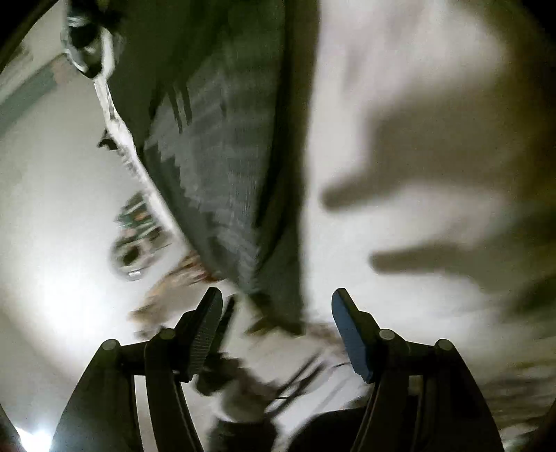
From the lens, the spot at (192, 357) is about 70 millimetres away.
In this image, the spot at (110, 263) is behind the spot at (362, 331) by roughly 1470 millimetres.
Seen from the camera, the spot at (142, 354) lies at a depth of 63 millimetres.
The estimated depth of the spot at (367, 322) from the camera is 86 millimetres.
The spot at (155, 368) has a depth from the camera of 53 millimetres.
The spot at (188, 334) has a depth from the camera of 76 millimetres.
